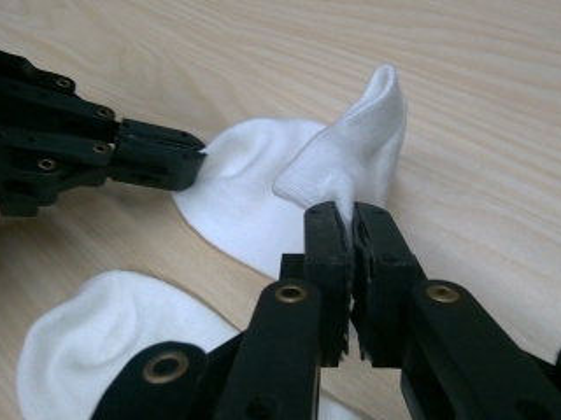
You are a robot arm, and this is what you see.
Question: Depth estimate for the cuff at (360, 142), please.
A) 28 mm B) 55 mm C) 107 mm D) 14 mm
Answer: C

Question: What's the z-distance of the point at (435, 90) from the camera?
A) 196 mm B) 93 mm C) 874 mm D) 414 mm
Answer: A

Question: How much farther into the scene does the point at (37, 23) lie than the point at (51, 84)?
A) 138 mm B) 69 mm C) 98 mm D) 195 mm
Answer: A

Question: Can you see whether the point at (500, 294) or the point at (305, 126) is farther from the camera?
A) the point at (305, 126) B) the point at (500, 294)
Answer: A

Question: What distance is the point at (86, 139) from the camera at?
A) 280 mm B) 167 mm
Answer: B

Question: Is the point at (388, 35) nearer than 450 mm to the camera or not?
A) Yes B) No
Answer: A

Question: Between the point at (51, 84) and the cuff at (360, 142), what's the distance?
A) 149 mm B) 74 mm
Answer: A

